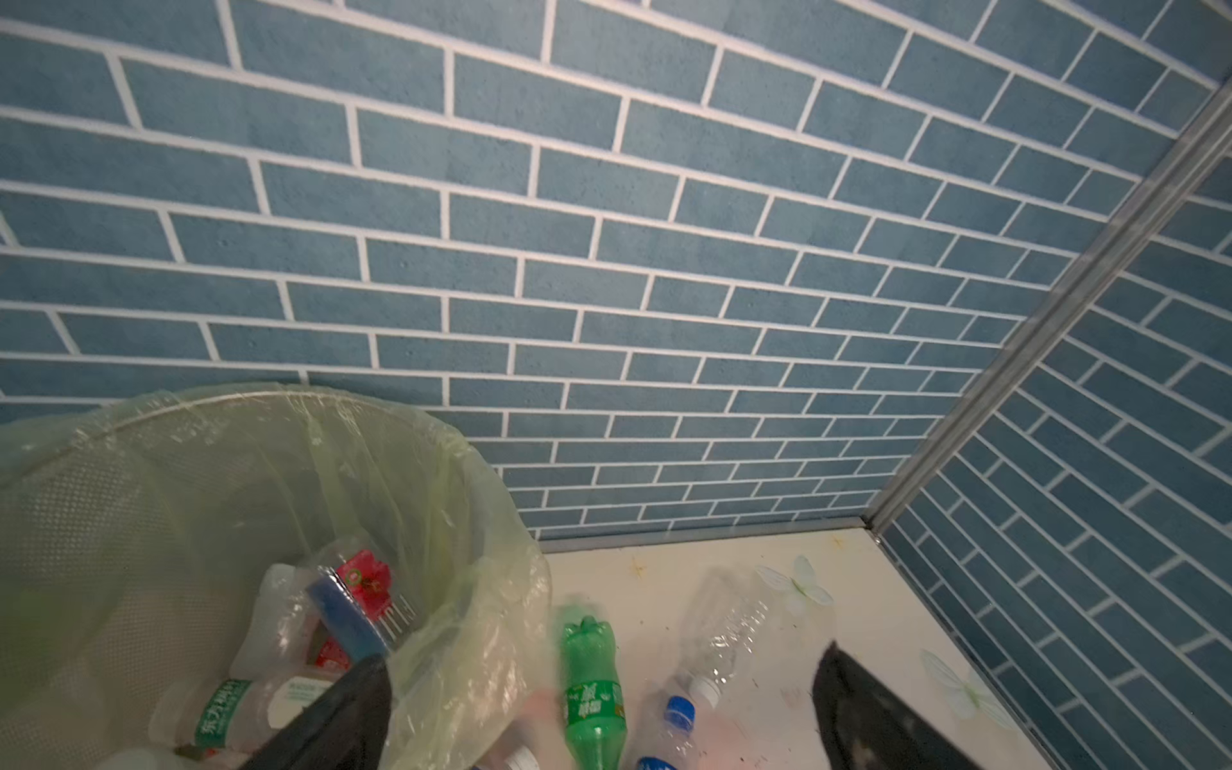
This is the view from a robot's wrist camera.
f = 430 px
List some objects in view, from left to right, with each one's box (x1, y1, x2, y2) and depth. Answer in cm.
1. trash bin: [0, 384, 551, 770]; 30.0 cm
2. clear plastic bottle: [148, 667, 341, 753]; 31.4 cm
3. clear plastic bottle: [228, 563, 320, 680]; 37.6 cm
4. green plastic bottle: [561, 615, 627, 770]; 41.9 cm
5. clear plastic bottle: [681, 570, 773, 708]; 58.8 cm

